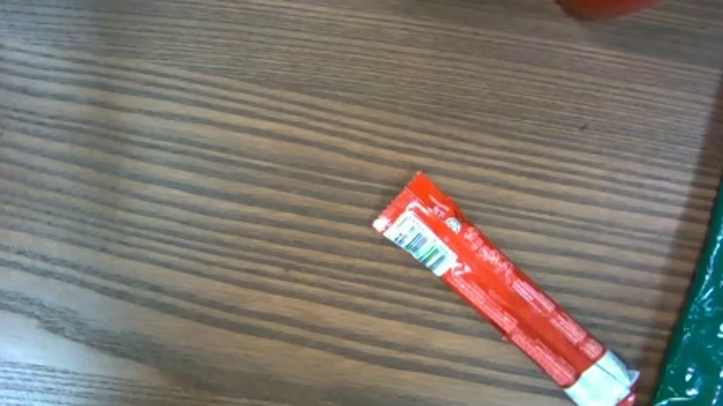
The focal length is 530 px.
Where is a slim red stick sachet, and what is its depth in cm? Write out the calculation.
Pixel: (424, 223)
Edge pixels: (494, 325), (532, 283)
Size in pixels = sqrt((532 - 494)^2 + (325 - 283)^2) = 57 px
Real size: about 2.6 cm
Depth = focal length * real size / size in pixels = 530 * 2.6 / 57 = 24.2 cm
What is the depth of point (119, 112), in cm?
24.4
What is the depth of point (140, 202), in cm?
24.9
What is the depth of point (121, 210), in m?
0.250
